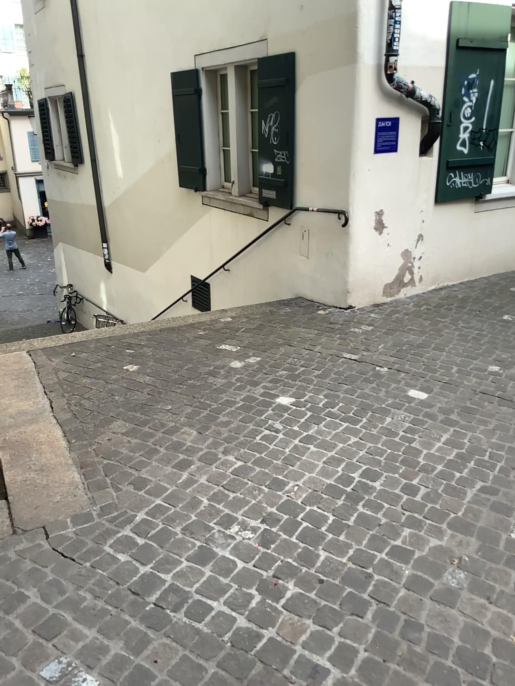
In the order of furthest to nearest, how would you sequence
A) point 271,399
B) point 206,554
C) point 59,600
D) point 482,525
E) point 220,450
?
1. point 271,399
2. point 220,450
3. point 482,525
4. point 206,554
5. point 59,600

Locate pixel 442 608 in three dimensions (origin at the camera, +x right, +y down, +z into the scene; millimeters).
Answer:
(634, 930, 1939)

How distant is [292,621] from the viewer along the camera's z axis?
6.13 feet

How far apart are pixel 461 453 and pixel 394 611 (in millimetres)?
1156

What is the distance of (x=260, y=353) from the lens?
4137 millimetres

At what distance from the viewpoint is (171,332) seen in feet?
15.3

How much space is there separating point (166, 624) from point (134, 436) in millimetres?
1327

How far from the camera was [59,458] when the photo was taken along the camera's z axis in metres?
2.88

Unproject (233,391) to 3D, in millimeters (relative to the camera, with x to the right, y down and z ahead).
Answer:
(-145, 351, 3576)

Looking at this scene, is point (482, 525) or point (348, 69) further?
point (348, 69)

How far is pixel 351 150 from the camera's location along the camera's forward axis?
4.79 metres

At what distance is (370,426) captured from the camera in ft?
10.3

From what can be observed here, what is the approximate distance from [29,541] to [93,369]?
5.96 ft

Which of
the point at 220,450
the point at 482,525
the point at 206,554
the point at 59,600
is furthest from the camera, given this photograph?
the point at 220,450

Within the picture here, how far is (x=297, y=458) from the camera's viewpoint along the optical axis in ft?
9.28

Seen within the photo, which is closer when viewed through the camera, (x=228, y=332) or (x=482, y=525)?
(x=482, y=525)

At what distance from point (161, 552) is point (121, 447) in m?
0.89

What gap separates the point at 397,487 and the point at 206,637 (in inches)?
45.4

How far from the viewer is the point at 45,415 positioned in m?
3.33

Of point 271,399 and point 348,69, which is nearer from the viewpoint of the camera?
point 271,399

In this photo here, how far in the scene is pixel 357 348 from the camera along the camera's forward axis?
13.7 ft

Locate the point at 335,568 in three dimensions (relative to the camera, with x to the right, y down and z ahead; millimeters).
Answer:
(292, 861, 2104)

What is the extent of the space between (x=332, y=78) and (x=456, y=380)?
2.89m
